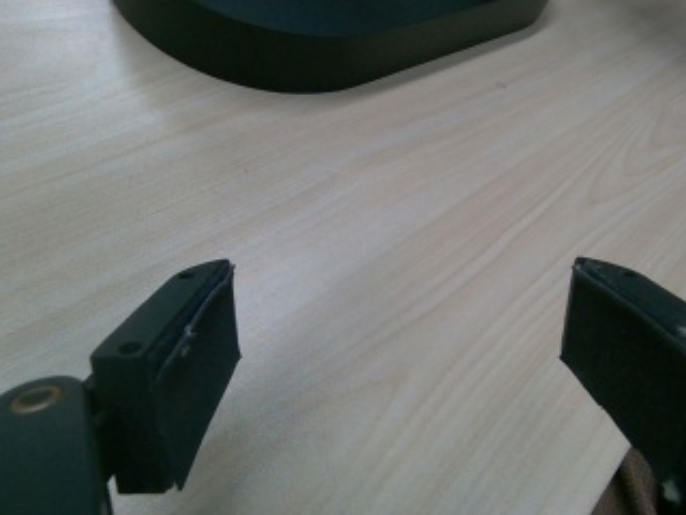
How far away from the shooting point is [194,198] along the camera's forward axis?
16.6cm

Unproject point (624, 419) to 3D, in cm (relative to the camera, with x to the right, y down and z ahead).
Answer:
(4.9, 2.8, 7.9)

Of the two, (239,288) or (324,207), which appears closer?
(239,288)

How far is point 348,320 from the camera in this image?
6.21 inches

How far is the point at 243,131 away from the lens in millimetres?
188

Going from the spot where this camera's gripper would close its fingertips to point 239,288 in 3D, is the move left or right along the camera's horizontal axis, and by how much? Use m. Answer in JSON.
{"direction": "left", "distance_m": 0.047}

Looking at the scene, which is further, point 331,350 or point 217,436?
point 331,350

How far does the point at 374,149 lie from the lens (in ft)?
0.664

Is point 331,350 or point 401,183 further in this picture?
point 401,183

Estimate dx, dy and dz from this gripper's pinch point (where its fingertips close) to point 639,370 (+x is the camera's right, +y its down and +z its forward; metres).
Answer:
(0.036, 0.011, -0.039)

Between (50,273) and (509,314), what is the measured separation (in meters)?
0.156

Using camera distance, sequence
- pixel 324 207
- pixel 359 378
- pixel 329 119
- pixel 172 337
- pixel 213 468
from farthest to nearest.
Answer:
pixel 329 119, pixel 324 207, pixel 359 378, pixel 213 468, pixel 172 337

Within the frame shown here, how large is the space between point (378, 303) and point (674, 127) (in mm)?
249

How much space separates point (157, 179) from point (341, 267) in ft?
0.237

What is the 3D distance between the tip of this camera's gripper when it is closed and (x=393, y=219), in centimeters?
7.6

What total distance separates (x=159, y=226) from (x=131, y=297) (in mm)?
27

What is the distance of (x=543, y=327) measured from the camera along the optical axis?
178 mm

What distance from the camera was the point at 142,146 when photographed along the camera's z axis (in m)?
0.172

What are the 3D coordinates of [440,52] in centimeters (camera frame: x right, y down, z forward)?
(5.2, -10.9, 24.6)

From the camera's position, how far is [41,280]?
0.138 meters

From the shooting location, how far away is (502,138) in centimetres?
23.1

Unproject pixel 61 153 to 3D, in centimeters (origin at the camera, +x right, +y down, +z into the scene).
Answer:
(-9.7, -3.6, 16.1)

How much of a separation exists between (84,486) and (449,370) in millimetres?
127

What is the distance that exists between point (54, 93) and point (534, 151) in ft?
0.694

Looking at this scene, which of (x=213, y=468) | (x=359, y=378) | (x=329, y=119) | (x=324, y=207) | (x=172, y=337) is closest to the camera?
(x=172, y=337)

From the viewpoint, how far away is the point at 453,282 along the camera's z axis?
17.8 centimetres

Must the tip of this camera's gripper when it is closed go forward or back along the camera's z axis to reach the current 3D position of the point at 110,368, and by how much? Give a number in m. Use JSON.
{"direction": "back", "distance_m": 0.048}
